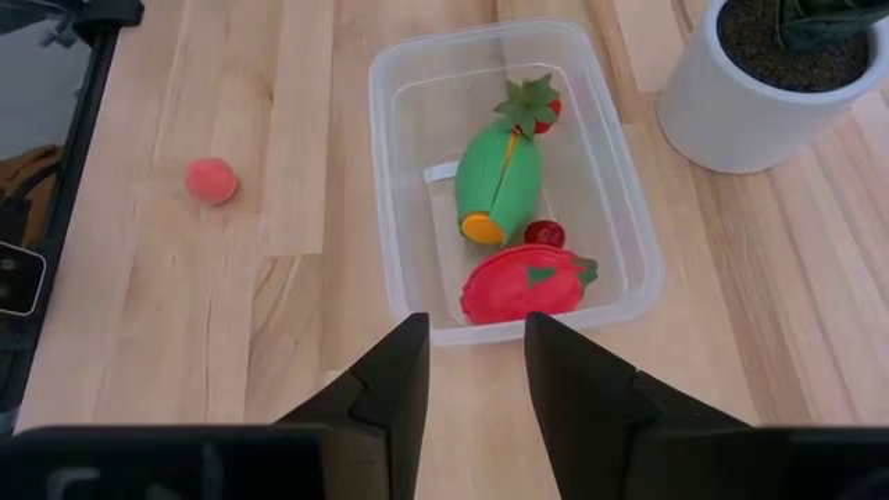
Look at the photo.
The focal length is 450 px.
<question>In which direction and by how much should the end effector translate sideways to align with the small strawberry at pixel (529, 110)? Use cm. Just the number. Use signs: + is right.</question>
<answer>4.0</answer>
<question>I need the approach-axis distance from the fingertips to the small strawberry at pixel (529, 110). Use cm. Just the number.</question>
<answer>18.4</answer>
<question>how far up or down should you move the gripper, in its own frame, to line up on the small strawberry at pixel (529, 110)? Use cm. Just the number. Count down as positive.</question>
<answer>-4.1</answer>
